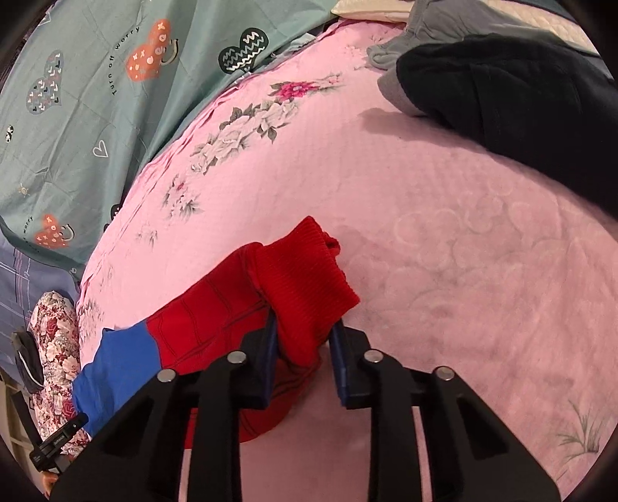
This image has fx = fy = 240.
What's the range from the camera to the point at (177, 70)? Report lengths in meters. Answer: About 0.36 m.
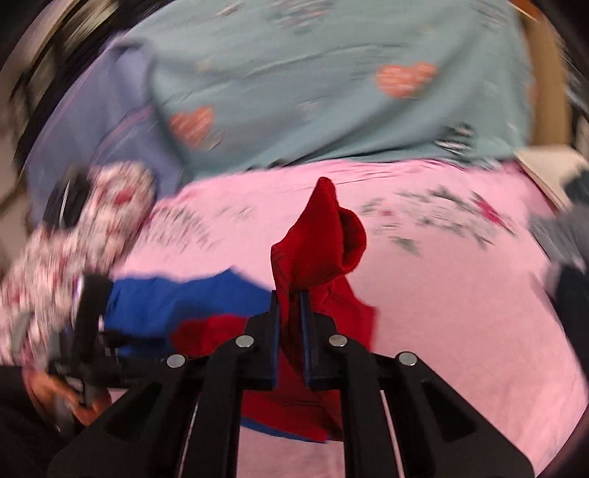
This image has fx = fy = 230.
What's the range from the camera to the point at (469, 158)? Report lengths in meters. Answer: About 0.46 m.
